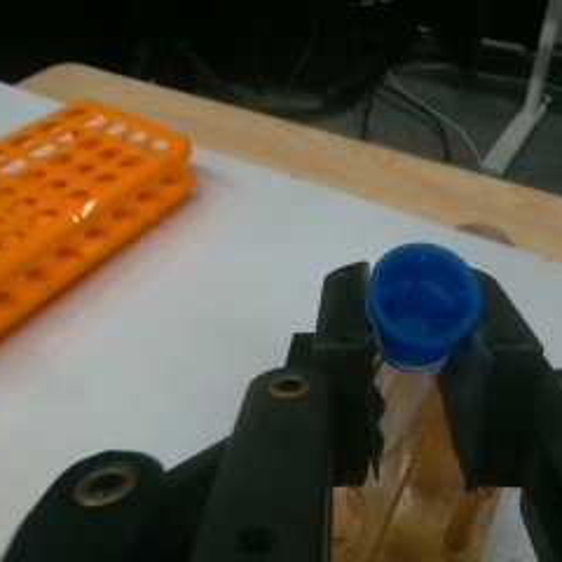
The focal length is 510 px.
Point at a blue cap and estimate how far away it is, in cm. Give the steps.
Position in the image: (422, 279)
Edge pixels: (425, 244), (425, 366)
Size in pixels = 366 - 244 = 122 px
Physical size ≈ 2.2 cm
Distance from the camera = focal length * physical size / size in pixels = 510 * 2.2 / 122 = 9.2 cm
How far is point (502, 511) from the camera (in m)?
0.228
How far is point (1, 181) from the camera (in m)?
0.327
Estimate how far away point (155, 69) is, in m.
1.505
